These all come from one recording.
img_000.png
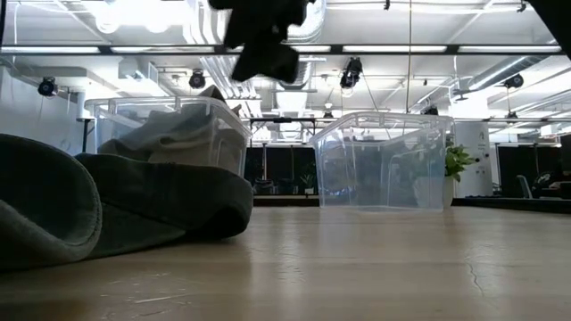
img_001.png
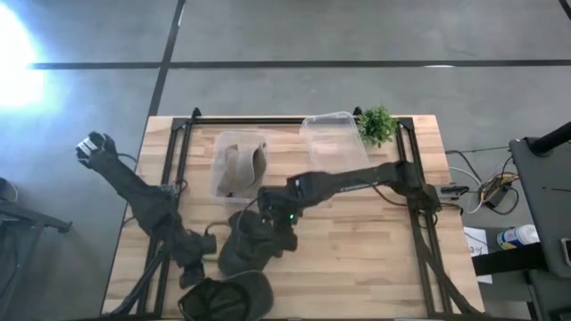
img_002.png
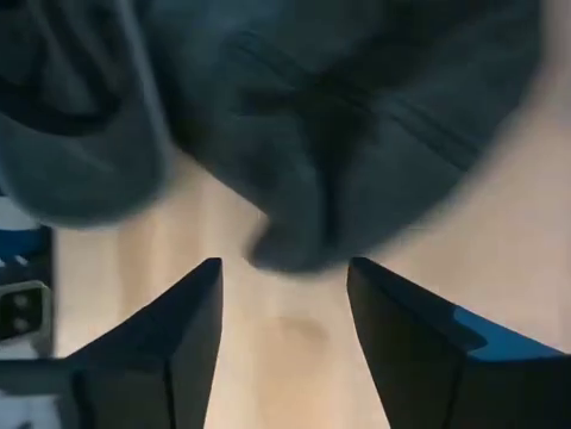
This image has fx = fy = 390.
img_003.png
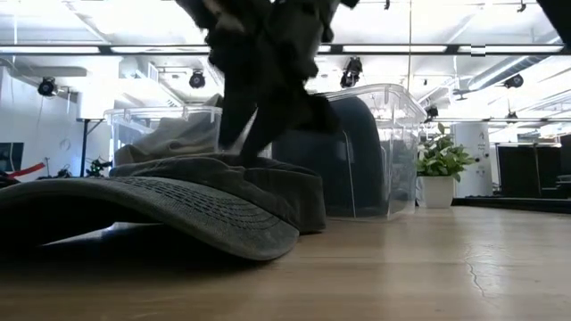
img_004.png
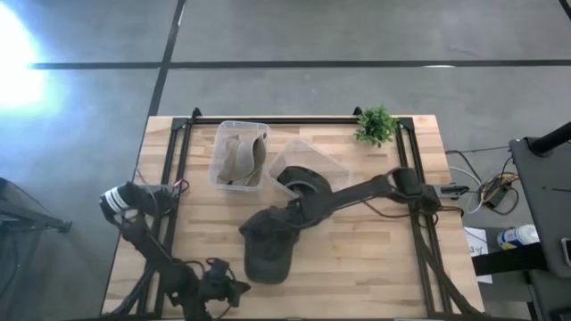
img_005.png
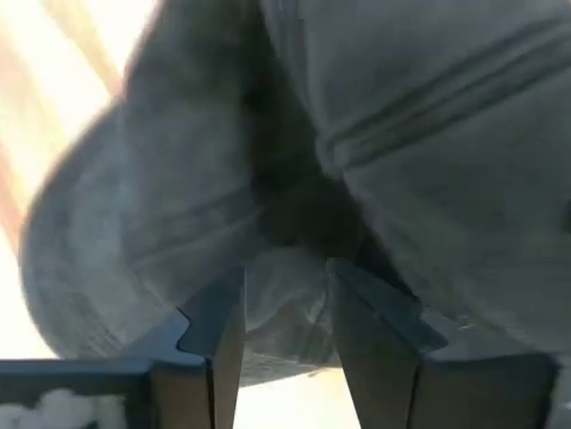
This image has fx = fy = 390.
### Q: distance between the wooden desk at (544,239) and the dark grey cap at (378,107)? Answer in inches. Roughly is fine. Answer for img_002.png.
5 inches

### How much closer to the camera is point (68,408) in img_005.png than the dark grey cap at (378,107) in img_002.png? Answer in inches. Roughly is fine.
8 inches

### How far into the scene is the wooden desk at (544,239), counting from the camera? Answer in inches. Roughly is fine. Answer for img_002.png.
9 inches

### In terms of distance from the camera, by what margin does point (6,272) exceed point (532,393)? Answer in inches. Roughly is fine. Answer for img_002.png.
9 inches

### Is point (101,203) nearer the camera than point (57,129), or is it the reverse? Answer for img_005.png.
point (101,203)

